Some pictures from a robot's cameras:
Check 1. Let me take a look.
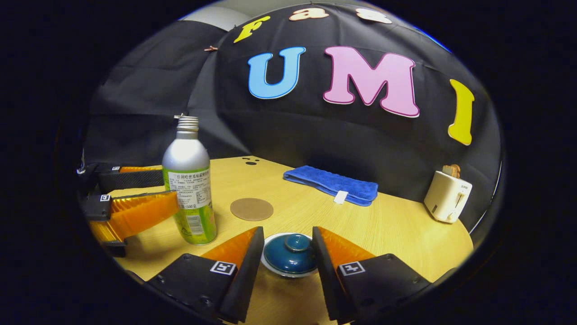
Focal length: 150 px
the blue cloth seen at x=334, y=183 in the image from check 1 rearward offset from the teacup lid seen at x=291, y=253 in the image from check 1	399 mm.
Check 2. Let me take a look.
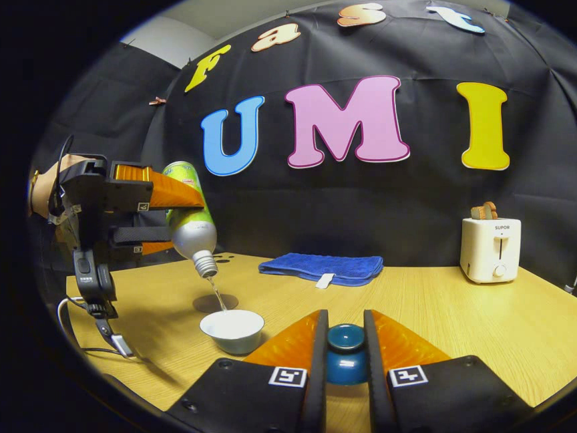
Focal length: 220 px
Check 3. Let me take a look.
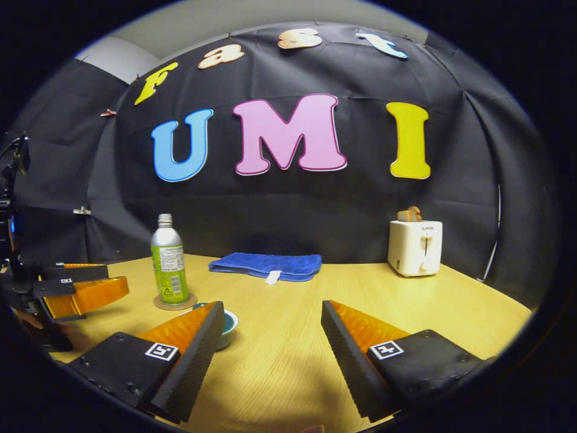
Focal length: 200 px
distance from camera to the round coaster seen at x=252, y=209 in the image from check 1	302 mm.
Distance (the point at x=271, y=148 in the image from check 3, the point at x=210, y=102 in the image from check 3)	379 mm.
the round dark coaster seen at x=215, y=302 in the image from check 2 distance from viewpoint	403 mm.
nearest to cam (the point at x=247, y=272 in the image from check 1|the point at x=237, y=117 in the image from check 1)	The point at x=247, y=272 in the image from check 1.
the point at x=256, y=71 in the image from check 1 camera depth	619 mm.
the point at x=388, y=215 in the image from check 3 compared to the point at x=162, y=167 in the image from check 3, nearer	The point at x=388, y=215 in the image from check 3.
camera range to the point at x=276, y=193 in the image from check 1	416 mm.
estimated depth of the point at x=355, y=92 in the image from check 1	443 mm.
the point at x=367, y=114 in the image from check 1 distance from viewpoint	450 mm.
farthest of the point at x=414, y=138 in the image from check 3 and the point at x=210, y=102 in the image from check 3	The point at x=210, y=102 in the image from check 3.
